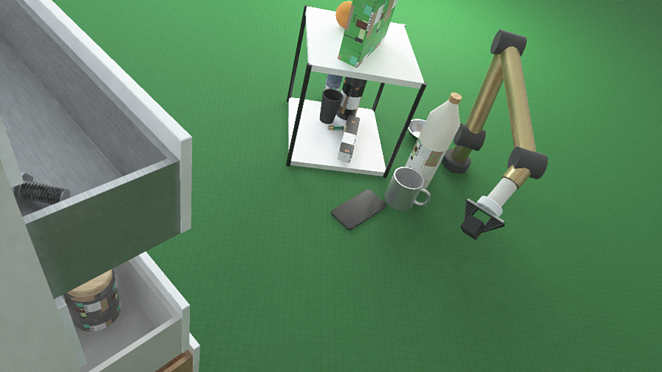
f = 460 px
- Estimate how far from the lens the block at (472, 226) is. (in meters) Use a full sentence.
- The scene depth at the block at (472, 226) is 1.16 m.
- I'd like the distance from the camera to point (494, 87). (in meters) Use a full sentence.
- As far as I can tell, point (494, 87) is 1.33 m from the camera.
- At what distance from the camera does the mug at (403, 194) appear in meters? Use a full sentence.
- The distance from the camera to the mug at (403, 194) is 1.26 m.
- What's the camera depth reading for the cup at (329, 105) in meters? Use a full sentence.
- Looking through the camera, the cup at (329, 105) is about 1.42 m away.
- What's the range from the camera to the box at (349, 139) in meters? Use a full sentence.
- As far as I can tell, the box at (349, 139) is 1.39 m from the camera.
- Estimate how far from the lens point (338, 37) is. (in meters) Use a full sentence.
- Point (338, 37) has a depth from the camera of 1.23 m.
